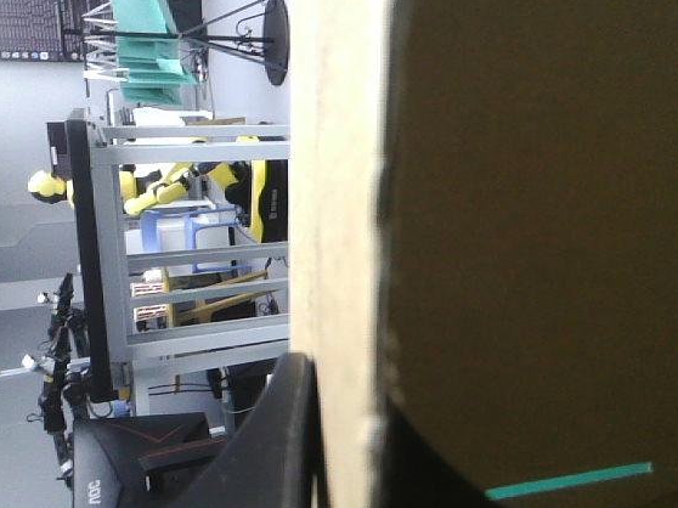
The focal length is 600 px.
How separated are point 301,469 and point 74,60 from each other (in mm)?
4839

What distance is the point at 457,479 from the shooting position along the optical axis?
0.245 ft

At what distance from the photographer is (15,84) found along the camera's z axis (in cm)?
421.1

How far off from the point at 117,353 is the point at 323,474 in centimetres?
172.9

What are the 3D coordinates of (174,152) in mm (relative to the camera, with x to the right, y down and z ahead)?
(-417, -258, 1506)

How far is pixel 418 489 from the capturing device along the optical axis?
72 millimetres

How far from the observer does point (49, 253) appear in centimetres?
454.4

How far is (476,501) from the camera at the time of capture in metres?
0.069

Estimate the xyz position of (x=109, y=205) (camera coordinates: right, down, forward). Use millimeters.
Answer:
(-603, -127, 1567)

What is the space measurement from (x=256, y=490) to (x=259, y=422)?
0.058 ft

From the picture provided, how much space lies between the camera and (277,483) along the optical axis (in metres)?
0.074

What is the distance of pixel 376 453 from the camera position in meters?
0.080

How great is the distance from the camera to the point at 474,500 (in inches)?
2.74

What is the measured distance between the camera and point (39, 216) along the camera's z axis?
446.3 cm

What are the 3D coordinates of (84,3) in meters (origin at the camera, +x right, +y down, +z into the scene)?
(-1.816, -1.794, 4.226)
